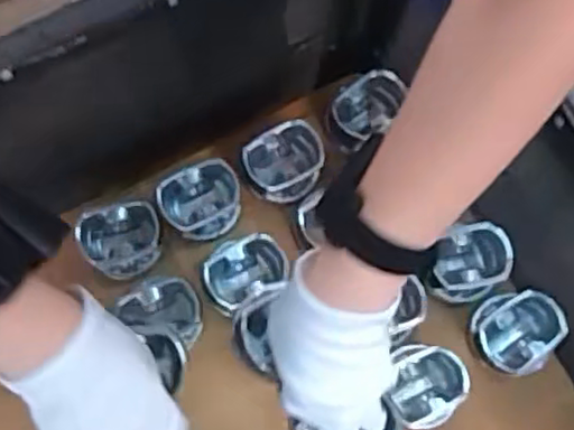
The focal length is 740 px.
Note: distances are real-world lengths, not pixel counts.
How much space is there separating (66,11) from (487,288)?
0.45 m

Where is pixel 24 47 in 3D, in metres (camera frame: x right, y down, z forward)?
(-0.186, -0.119, 0.517)

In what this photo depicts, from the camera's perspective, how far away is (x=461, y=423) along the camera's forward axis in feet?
2.27

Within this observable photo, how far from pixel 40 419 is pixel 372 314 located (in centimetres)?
20.1

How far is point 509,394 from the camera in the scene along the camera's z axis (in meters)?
0.70

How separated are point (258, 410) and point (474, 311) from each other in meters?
0.23

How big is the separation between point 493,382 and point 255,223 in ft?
0.88

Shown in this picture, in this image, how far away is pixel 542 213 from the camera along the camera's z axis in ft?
2.07

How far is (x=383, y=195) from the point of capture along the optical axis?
15.91 inches

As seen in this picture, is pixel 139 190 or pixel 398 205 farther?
pixel 139 190

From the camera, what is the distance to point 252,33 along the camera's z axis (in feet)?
2.85

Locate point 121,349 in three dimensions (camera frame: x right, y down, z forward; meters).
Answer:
(-0.097, 0.079, 0.427)

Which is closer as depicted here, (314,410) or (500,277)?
(314,410)

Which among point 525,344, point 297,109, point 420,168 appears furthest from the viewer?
point 297,109

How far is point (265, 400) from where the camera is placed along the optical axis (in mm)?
698

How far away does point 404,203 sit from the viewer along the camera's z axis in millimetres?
396

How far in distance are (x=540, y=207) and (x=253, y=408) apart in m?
0.31

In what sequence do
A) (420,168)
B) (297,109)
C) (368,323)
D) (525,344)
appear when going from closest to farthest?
(420,168)
(368,323)
(525,344)
(297,109)

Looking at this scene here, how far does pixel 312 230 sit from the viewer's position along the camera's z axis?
678 millimetres

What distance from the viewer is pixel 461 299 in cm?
71.3

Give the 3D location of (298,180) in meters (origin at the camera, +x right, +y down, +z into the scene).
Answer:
(0.011, -0.033, 0.711)

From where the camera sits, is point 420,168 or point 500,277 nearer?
point 420,168

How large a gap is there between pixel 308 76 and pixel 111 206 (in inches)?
13.31
